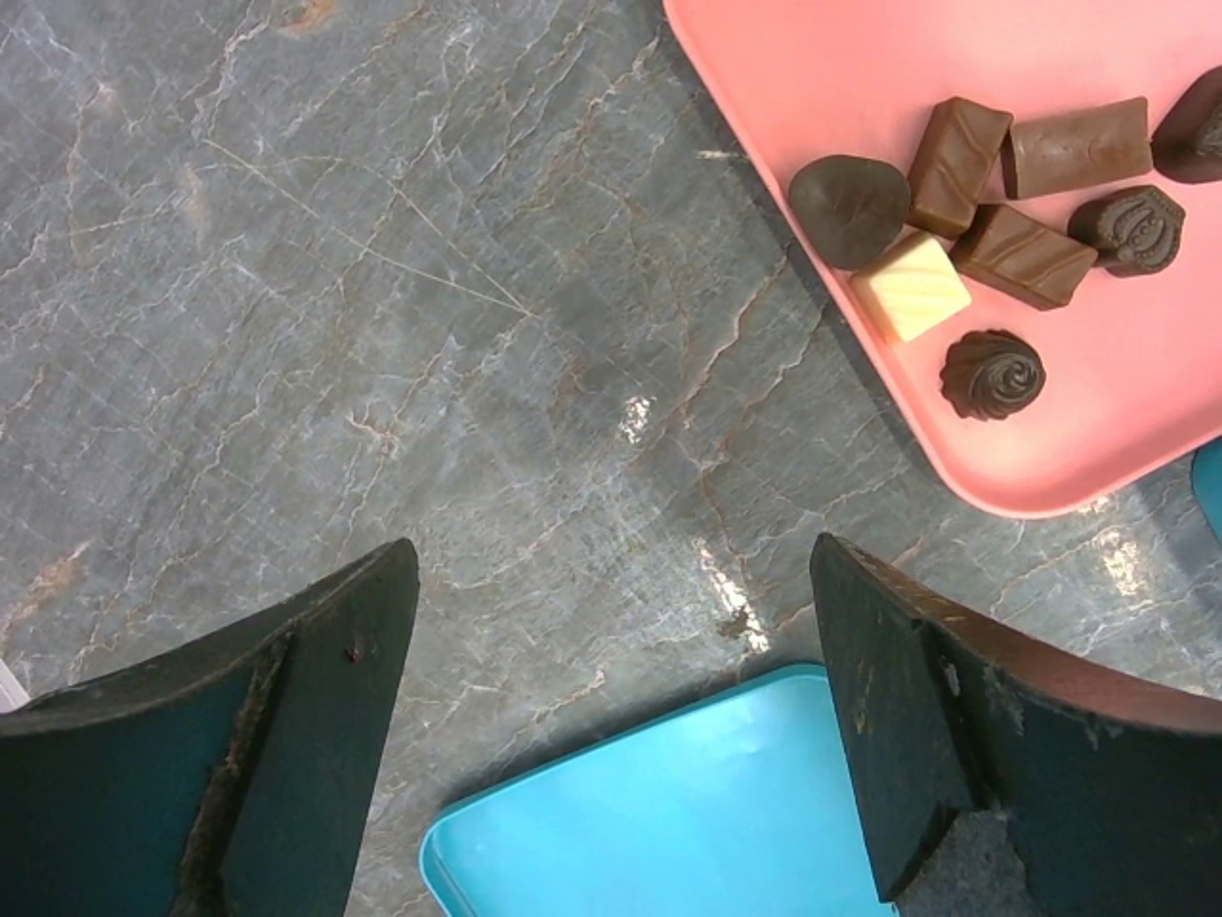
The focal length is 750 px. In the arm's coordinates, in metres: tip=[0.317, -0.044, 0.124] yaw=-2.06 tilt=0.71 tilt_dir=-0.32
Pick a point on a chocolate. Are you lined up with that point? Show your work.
Chocolate: at (1083, 148)
Spot straight below the gripper: (666, 457)
Offset right in the picture ≈ 0.119 m
Offset up in the picture ≈ 0.094 m
Picture right, in the arm's axes = (cos(yaw), sin(yaw)) = (cos(-2.06), sin(-2.06)) = (-0.470, -0.883)
Picture up, in the arm's axes = (-sin(yaw), cos(yaw)) = (0.883, -0.470)
Move = offset right · picture right + offset up · picture up = 0.119 · (-0.470, -0.883) + 0.094 · (0.883, -0.470) = (0.027, -0.149) m
Goal = tip + move = (0.317, -0.044) + (0.027, -0.149) = (0.344, -0.193) m
Distance to move = √(0.027² + (-0.149)²) = 0.151 m
Lined up (within 0.02 m)? 0.151 ≥ 0.02, so no
